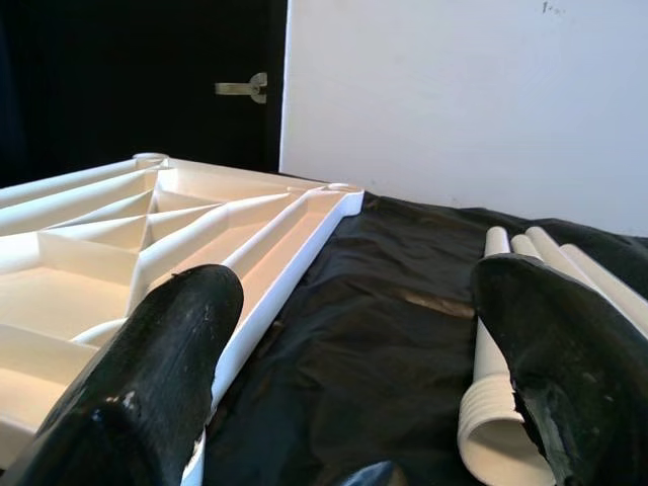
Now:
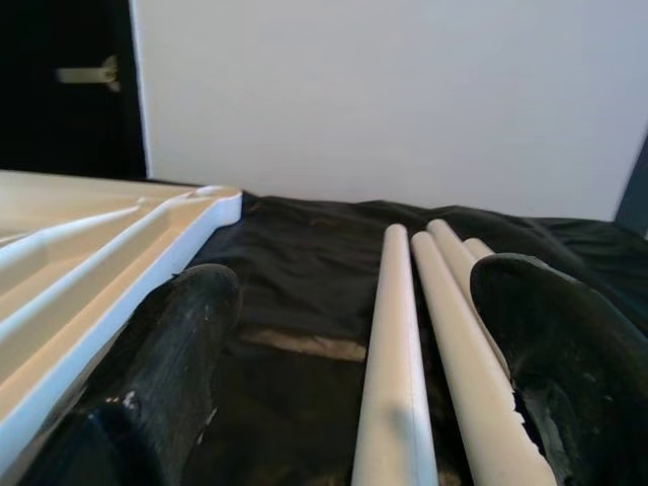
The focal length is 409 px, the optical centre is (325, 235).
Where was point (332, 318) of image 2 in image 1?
[446, 288]
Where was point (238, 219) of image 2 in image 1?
[359, 211]
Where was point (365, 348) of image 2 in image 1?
[473, 310]
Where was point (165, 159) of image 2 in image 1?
[296, 159]
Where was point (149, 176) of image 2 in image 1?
[281, 172]
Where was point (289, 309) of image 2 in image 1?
[411, 278]
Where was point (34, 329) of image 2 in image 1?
[245, 264]
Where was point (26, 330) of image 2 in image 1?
[240, 264]
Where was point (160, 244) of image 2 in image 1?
[307, 223]
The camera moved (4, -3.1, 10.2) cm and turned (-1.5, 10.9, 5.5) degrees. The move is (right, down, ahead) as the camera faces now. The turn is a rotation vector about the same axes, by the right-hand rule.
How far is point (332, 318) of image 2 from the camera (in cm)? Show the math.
In image 1: (446, 288)
Lens distortion: small
Without the rotation = (446, 288) rotated by (1.5, -10.9, -5.5) degrees = (369, 268)
Parallax in y = 268 − 318 = -50 px
Pixels from centre = 268 − 235 = 33 px
Depth = (focal length × move down − pixels from centre × move ahead) ÷ parallax = (409 × (-3.1) − 33 × 10.2) ÷ (-50) = (-1267.9 − 336.6) ÷ (-50) = -1604.5 ÷ (-50) = 32.1 cm
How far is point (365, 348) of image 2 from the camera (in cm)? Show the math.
In image 1: (473, 310)
Lens distortion: small
Without the rotation = (473, 310) rotated by (1.5, -10.9, -5.5) degrees = (395, 285)
Parallax in y = 285 − 348 = -63 px
Pixels from centre = 285 − 235 = 50 px
Depth = (focal length × move down − pixels from centre × move ahead) ÷ parallax = (409 × (-3.1) − 50 × 10.2) ÷ (-63) = (-1267.9 − 510) ÷ (-63) = -1777.9 ÷ (-63) = 28.2 cm
